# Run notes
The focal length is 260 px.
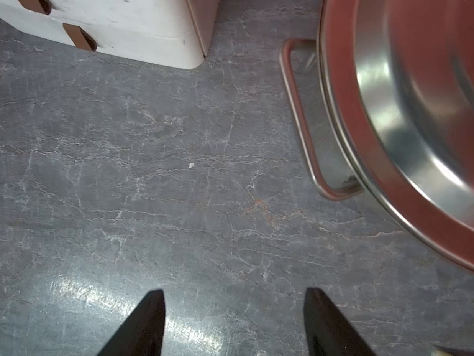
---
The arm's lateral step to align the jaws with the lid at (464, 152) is 129 mm to the right.
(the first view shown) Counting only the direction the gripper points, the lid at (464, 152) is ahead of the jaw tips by 67 mm.
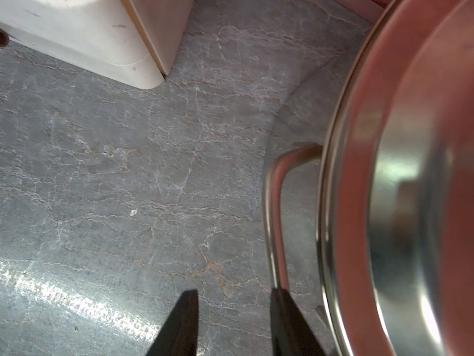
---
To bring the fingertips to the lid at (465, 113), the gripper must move 93 mm to the right, 57 mm up and 38 mm forward.
